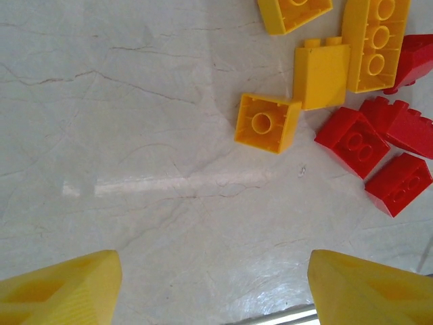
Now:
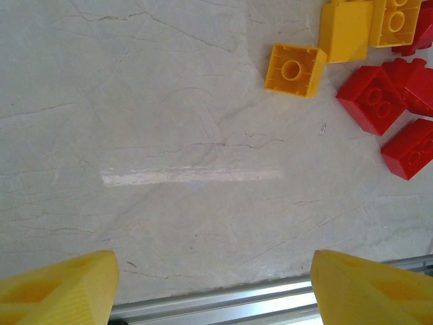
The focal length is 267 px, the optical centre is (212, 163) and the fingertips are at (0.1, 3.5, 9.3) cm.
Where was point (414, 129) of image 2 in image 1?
[399, 167]
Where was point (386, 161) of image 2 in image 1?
[371, 197]
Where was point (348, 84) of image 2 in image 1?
[327, 125]
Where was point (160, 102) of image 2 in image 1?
[120, 161]
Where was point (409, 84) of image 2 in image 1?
[391, 129]
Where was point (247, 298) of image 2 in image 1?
out of view
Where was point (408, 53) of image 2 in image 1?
[391, 92]
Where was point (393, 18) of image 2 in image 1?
[372, 62]
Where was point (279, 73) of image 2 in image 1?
[249, 125]
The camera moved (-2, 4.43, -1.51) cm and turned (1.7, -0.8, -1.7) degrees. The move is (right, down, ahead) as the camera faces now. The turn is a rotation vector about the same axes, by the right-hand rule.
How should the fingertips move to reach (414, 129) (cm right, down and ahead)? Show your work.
Match in image 1: (399, 167)
Lens distortion: small
Without the rotation = (399, 167) rotated by (-1.7, 0.8, 1.7) degrees = (405, 181)
Shift in y = 181 - 129 = 52 px
Pixels from centre = 181 - 163 = 18 px
Depth = (focal length * move down - pixels from centre * move ahead) / shift = (267 * 4.43 - 18 * (-1.51)) / 52 = (1182.81 - (-27.18)) / 52 = 1209.99 / 52 = 23.3 cm
Right of the camera: about 17.9 cm
Down from the camera: about -3.0 cm
Offset = (right, down, depth) - fingertips = (17.9, -3.0, 23.3) - (0.1, 3.5, 9.3) = (17.8, -6.5, 14.0) cm
Between the fingers? no
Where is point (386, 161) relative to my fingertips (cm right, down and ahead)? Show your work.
Match in image 1: (371, 197)
Lens distortion: small
Without the rotation = (371, 197) rotated by (-1.7, 0.8, 1.7) degrees = (376, 210)
Shift in y = 210 - 161 = 49 px
Pixels from centre = 210 - 163 = 47 px
Depth = (focal length * move down - pixels from centre * move ahead) / shift = (267 * 4.43 - 47 * (-1.51)) / 49 = (1182.81 - (-70.97)) / 49 = 1253.78 / 49 = 25.6 cm
Right of the camera: about 17.0 cm
Down from the camera: about -0.2 cm
Offset = (right, down, depth) - fingertips = (17.0, -0.2, 25.6) - (0.1, 3.5, 9.3) = (16.9, -3.7, 16.3) cm
Between the fingers? no
